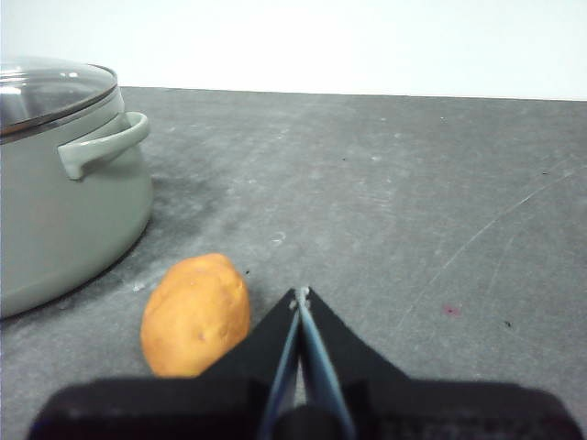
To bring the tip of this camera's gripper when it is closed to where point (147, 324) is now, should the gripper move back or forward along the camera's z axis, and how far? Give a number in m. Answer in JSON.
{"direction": "forward", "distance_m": 0.101}

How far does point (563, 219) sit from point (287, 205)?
260 millimetres

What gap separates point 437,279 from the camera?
0.32m

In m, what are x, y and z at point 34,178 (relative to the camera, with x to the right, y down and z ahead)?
(-0.169, -0.026, 0.263)

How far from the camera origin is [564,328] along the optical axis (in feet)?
0.90

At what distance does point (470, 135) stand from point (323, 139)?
0.20m

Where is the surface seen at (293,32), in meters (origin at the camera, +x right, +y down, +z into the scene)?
(-0.014, -0.336, 0.748)

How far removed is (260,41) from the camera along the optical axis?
0.77 metres

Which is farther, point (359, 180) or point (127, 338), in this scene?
point (359, 180)

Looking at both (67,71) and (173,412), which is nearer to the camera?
(173,412)

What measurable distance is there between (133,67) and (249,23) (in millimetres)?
291

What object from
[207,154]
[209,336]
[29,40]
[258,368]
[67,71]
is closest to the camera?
[258,368]

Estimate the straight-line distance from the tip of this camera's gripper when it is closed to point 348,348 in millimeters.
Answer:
45

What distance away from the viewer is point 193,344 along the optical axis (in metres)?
0.22

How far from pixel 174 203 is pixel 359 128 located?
0.30 metres

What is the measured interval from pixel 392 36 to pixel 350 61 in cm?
8.2

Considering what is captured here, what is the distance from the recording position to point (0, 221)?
0.26 meters

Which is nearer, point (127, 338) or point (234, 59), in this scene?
point (127, 338)

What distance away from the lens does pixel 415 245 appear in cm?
36.1

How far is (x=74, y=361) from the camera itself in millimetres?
273

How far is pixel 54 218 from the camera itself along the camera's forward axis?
0.28 m

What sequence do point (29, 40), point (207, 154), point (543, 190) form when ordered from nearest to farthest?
point (543, 190) < point (207, 154) < point (29, 40)

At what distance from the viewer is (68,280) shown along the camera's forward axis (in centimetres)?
30.0

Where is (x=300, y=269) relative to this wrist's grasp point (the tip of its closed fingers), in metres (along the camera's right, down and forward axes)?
(0.000, 0.016, 0.207)

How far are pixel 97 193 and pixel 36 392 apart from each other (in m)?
0.13

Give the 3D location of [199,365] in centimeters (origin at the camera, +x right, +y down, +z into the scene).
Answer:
(-5.3, 7.7, 21.7)

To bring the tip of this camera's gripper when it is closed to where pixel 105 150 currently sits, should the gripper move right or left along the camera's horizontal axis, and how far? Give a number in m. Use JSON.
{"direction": "left", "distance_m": 0.130}
